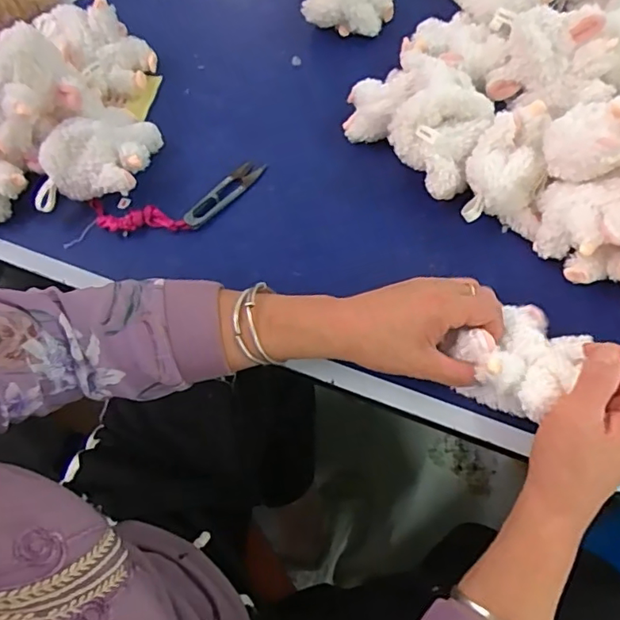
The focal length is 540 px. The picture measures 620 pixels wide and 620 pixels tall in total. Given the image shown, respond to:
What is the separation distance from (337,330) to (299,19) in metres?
0.414

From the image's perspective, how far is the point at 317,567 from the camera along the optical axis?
73.7cm

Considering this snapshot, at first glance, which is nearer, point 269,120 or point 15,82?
point 15,82

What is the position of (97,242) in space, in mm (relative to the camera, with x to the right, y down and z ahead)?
(-204, -65, 518)

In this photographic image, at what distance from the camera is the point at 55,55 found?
50.2cm

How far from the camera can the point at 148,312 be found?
0.415m

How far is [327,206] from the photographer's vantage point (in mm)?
534

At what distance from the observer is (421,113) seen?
1.592ft

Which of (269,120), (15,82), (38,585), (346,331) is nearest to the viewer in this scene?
(38,585)

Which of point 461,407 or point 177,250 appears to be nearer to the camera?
point 461,407

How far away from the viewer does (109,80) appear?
57.8 centimetres

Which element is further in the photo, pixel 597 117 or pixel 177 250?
pixel 177 250

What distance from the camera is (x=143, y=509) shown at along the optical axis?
0.501 m

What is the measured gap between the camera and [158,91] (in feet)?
1.973

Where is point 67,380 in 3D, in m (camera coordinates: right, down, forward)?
(-0.181, 0.053, 0.402)

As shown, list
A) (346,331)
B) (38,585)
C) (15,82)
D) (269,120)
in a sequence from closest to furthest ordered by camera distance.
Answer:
(38,585)
(346,331)
(15,82)
(269,120)

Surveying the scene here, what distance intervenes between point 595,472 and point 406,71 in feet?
1.311

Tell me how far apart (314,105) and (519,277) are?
0.282 meters

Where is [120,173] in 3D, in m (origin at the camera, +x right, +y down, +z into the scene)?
(-0.175, -0.126, 0.497)

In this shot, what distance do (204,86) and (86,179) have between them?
19.0 centimetres

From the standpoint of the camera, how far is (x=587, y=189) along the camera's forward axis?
44.9cm

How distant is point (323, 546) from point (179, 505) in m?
0.321

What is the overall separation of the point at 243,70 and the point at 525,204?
34.5 cm
